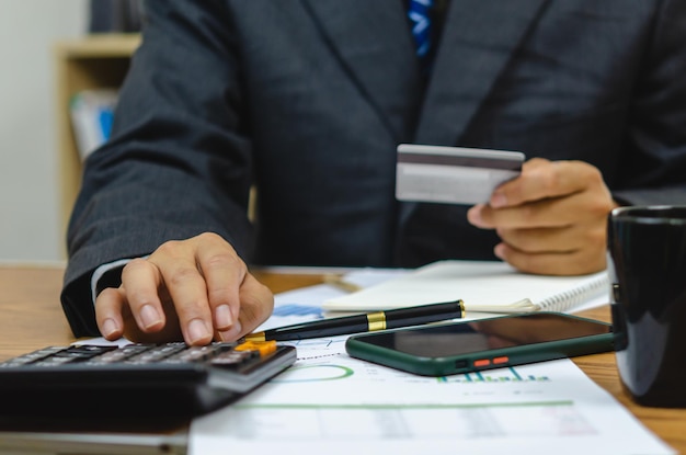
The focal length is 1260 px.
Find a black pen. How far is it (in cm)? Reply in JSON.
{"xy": [364, 322], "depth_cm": 72.6}
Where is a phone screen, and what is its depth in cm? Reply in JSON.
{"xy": [487, 333], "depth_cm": 69.1}
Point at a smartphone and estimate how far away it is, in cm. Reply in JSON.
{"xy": [483, 342], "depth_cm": 67.1}
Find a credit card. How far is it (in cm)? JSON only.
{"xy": [453, 173], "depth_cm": 86.5}
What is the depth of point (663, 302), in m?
0.58
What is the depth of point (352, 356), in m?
0.68
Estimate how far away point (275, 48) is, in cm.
115.9
